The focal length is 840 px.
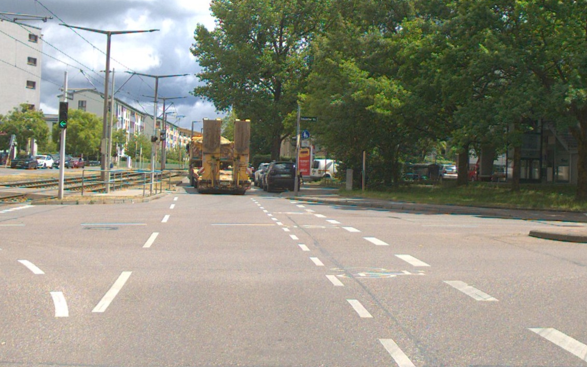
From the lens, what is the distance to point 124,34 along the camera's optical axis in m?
55.9

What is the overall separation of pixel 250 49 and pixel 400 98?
3902 cm

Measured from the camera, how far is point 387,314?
27.3ft

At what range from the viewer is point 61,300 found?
8.69m

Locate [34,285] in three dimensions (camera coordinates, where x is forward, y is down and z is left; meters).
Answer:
(9.63, 1.12, 2.97)

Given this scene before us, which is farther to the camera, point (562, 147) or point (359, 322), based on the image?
point (562, 147)

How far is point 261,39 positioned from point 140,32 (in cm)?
2454

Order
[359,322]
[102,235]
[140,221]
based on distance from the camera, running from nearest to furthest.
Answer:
[359,322] < [102,235] < [140,221]

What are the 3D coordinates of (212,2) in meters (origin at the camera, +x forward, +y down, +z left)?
(78.35, -16.33, 7.63)

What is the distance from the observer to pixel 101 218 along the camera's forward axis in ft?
69.5

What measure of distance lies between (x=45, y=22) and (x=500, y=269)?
19.3 meters

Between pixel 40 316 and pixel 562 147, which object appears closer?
pixel 40 316

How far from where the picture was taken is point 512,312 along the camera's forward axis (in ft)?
27.9

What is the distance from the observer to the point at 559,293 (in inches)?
386

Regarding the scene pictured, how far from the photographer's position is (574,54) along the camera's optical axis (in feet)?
97.2

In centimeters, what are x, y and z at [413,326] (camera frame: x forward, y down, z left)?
(770, 124, -109)

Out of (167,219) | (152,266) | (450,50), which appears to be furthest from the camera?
(450,50)

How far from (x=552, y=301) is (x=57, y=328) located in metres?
5.23

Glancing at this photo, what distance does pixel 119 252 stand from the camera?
43.5 ft

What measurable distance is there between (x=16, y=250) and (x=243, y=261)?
3.80 meters

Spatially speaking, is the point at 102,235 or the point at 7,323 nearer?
the point at 7,323

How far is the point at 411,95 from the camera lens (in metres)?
37.1

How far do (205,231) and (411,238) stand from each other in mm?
4260
